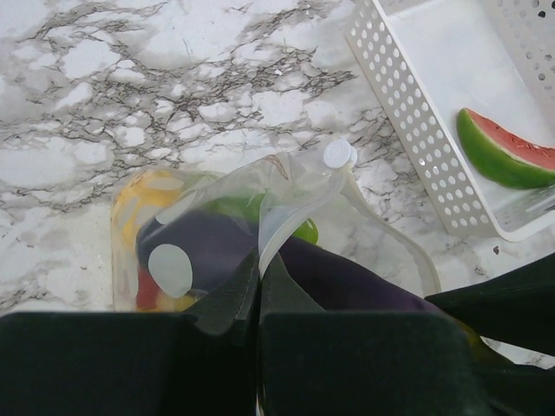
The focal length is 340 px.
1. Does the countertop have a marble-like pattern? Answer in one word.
Yes
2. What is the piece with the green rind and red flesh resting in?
A white perforated basket
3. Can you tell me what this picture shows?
A dark gripper reaches toward a clear plastic bag holding a dark purple item and other colourful things on a marble-patterned surface, beside a white basket with a watermelon-like slice in it.
4. Which is at less depth: point [203, 75] or point [54, 299]? Answer in a sentence.
Of point [203, 75] and point [54, 299], nearest the camera position is point [54, 299].
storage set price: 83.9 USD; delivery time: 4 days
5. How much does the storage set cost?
83.9 USD
6. What is the distance between the camera and the basket @ [408, 95] (millimeters)? Answer in a sentence.
Relative to the camera, the basket @ [408, 95] sits at a depth of 335 mm.
7. Given point [5, 267] and point [473, 114], return the one closer to the camera. Answer in a sentence.
Of the two, point [5, 267] and point [473, 114], the one nearest the camera is point [5, 267].
